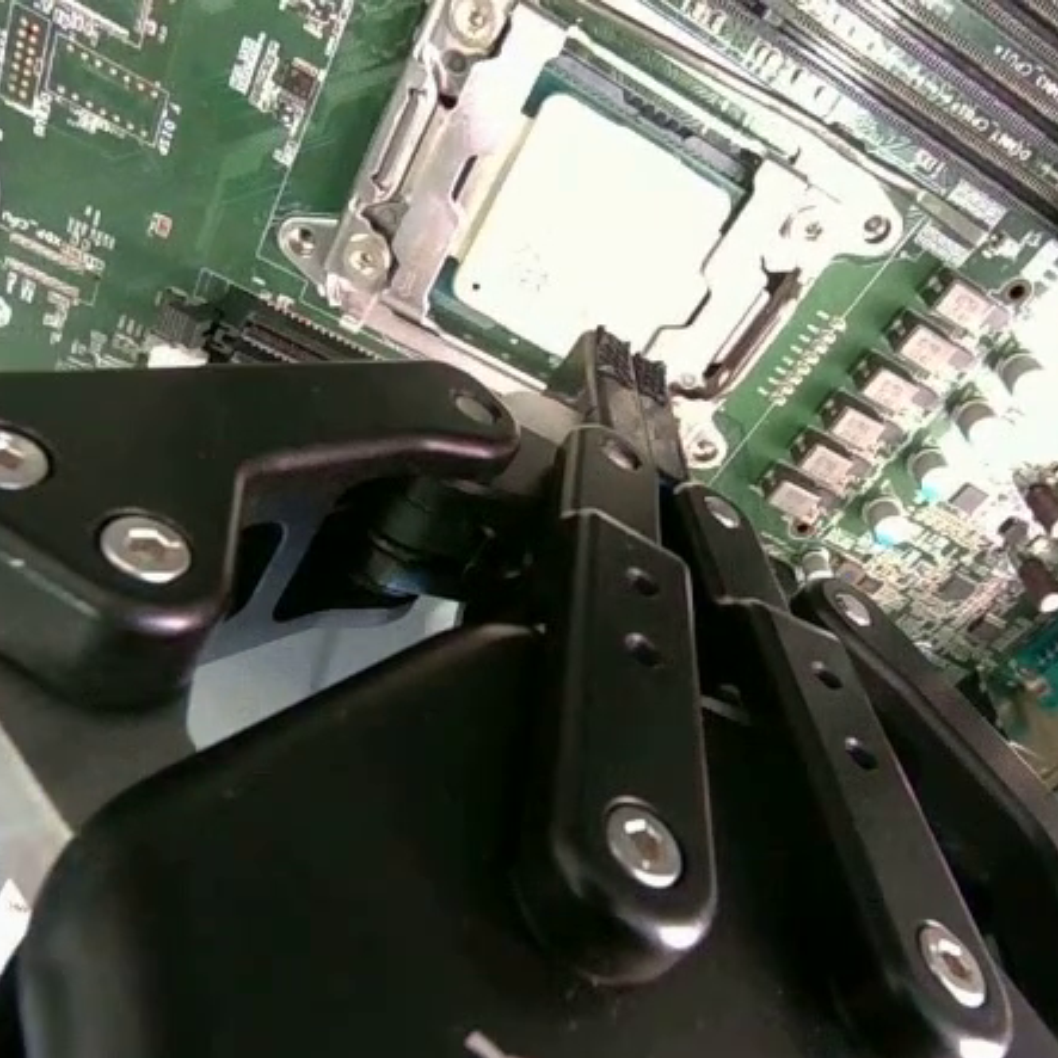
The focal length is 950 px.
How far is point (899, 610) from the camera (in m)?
0.238
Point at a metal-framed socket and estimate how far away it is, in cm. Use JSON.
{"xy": [402, 149], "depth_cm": 16.8}
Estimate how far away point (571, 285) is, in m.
0.180
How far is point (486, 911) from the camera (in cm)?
6.6
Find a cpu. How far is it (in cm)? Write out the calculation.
Pixel: (588, 201)
Opposite edges: (537, 348), (656, 143)
Span in the image = √((656 - 537)² + (348 - 143)²) = 237 px
Physical span ≈ 4.3 cm
Distance = focal length × physical span / span in the image = 950 × 4.3 / 237 = 17.2 cm
